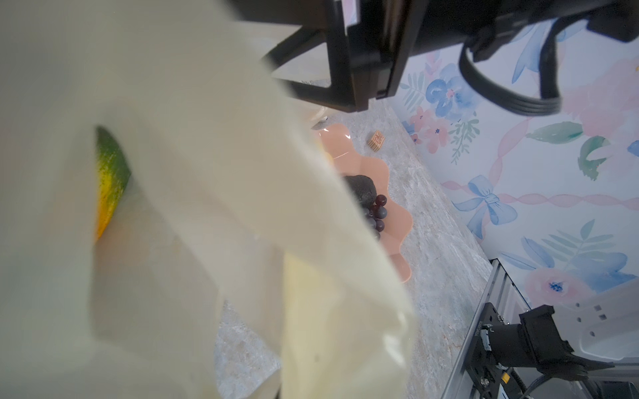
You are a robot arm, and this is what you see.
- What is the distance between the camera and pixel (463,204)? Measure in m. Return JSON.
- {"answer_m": 0.690}
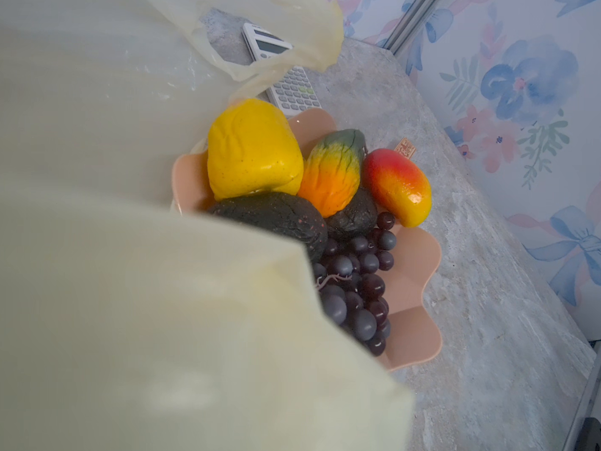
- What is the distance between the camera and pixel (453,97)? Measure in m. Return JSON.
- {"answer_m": 0.660}
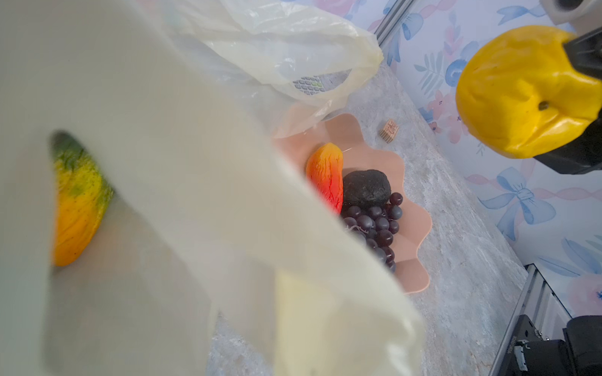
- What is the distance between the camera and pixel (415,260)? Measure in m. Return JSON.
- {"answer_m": 0.320}
